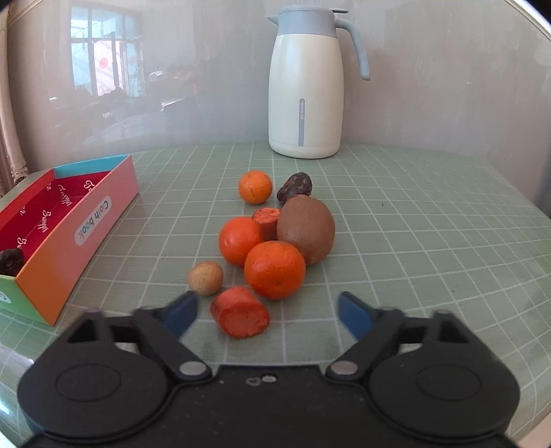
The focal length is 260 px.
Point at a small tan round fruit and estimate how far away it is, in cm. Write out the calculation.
Location: (205, 277)
Endpoints: (187, 278), (223, 278)
Span in pixels = 223 - 187 = 36 px
Real span ~ 2.6 cm
Distance = focal length * real span / span in pixels = 260 * 2.6 / 36 = 18.8 cm
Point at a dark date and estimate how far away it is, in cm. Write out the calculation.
Location: (294, 187)
Endpoints: (276, 194), (311, 181)
Span in pixels = sqrt((311 - 276)**2 + (194 - 181)**2) = 37 px
Real span ~ 4.2 cm
Distance = focal length * real span / span in pixels = 260 * 4.2 / 37 = 29.5 cm
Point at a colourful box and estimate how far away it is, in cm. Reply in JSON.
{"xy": [74, 227], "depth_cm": 18.8}
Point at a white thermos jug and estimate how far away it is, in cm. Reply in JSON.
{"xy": [306, 82], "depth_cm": 34.0}
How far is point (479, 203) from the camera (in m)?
0.304
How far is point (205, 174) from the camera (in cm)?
37.2
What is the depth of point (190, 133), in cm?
51.0
